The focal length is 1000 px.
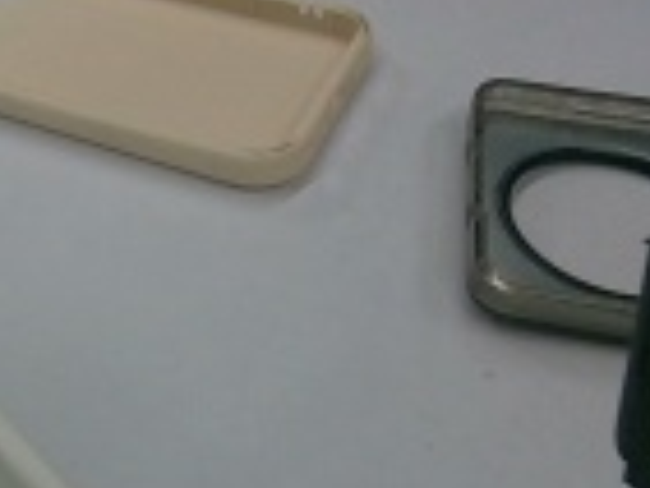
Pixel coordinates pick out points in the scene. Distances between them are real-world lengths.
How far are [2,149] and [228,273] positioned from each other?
0.078m

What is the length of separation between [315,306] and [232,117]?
0.238ft

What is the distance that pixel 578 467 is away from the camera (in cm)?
21.7

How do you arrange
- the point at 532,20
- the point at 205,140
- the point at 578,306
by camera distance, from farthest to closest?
the point at 532,20 → the point at 205,140 → the point at 578,306

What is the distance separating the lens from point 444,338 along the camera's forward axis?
237 mm

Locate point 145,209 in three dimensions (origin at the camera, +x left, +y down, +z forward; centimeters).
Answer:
(4.6, -0.9, 25.6)

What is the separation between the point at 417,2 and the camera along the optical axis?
13.32 inches

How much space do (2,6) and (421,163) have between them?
0.488 feet

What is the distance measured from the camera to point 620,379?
23.5 cm

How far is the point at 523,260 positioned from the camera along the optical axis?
0.256m

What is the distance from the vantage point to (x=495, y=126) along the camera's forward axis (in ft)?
0.963

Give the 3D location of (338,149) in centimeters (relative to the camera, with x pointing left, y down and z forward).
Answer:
(-0.3, -2.6, 28.1)

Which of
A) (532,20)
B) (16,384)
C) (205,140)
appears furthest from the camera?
(532,20)

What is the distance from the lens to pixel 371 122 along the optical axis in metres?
0.291

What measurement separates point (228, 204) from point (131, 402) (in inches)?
2.67

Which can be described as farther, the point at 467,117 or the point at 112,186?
the point at 467,117

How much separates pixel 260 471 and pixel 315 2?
0.540 ft

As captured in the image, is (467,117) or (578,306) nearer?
(578,306)

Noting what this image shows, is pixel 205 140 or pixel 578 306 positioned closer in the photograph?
pixel 578 306

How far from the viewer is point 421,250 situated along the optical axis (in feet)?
0.840

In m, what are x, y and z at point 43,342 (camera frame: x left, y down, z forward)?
(0.064, 0.023, 0.221)

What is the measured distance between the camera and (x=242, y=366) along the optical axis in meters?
0.224
